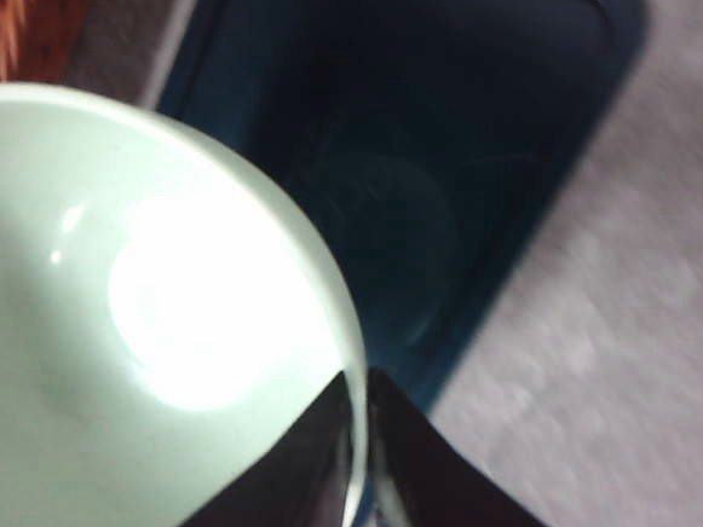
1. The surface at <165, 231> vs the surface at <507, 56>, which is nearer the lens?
the surface at <165, 231>
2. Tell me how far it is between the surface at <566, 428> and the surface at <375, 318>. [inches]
3.4 inches
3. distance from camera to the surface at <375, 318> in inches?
8.8 inches
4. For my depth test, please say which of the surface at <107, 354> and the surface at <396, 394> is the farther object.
the surface at <107, 354>
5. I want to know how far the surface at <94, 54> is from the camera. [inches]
9.6 inches
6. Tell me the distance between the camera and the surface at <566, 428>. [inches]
8.4 inches
